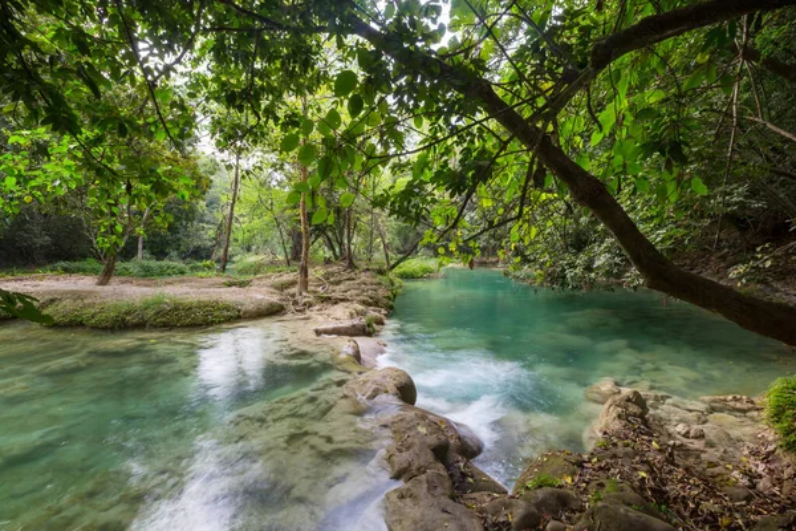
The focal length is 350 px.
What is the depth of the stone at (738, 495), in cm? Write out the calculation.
Edges: (723, 493), (754, 496)
Real span ≈ 30.8 cm
Span in pixels = √((754 − 723)² + (496 − 493)²) = 31 px
Distance from the camera = focal length × real span ÷ span in pixels = 350 × 30.8 ÷ 31 = 347.7 cm
